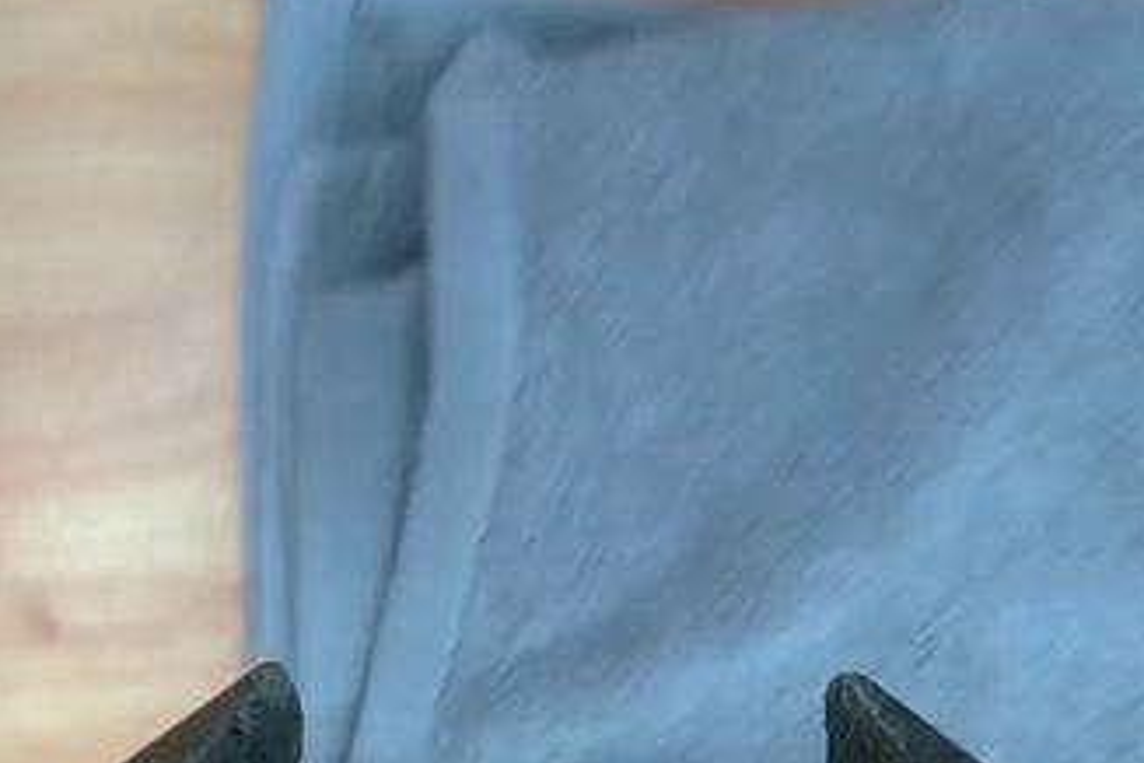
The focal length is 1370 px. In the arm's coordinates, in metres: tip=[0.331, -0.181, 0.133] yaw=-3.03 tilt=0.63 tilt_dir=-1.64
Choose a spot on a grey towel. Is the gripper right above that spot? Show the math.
Grey towel: at (1142, 372)
Spot straight below the gripper: (490, 492)
Offset right in the image ≈ 0.123 m
Offset up in the image ≈ 0.022 m
Image right, in the arm's axes = (cos(yaw), sin(yaw)) = (cos(-3.03), sin(-3.03)) = (-0.994, -0.111)
Image up, in the arm's axes = (-sin(yaw), cos(yaw)) = (0.111, -0.994)
Move = offset right × image right + offset up × image up = 0.123 × (-0.994, -0.111) + 0.022 × (0.111, -0.994) = (-0.120, -0.036) m
Target = tip + move = (0.331, -0.181) + (-0.120, -0.036) = (0.211, -0.217) m
Distance to move = √((-0.120)² + (-0.036)²) = 0.125 m
Lined up (within 0.02 m)? 0.125 ≥ 0.02, so no
